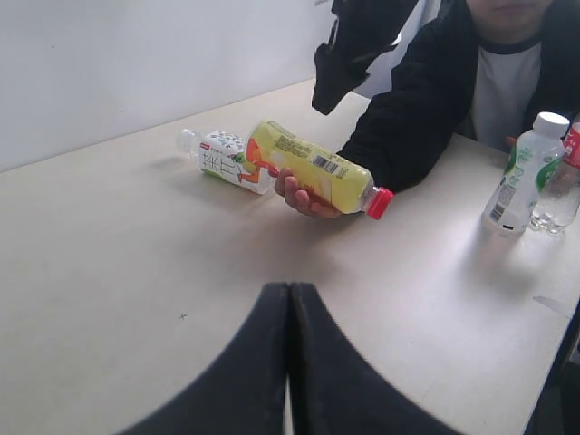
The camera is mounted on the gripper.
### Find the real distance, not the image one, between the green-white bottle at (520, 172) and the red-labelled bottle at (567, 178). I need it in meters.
0.107 meters

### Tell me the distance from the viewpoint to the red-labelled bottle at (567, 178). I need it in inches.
25.2 inches

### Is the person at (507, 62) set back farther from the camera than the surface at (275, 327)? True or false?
true

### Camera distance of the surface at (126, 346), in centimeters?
43.6 centimeters

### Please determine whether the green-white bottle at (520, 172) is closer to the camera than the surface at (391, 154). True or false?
true

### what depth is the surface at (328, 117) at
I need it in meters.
0.938 meters

